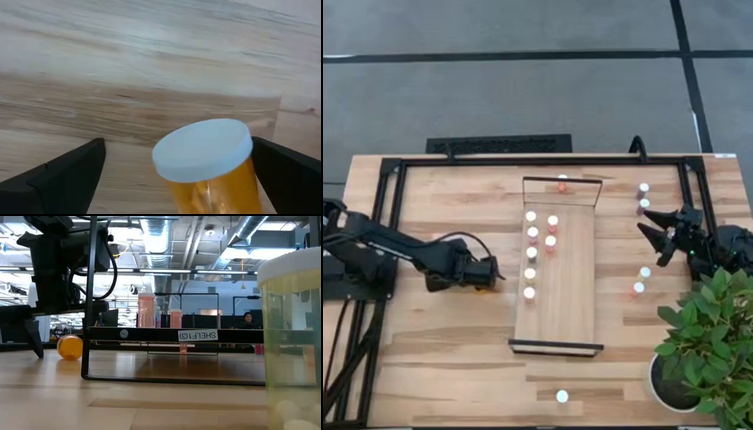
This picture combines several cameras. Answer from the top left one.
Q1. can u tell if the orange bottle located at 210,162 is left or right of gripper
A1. right

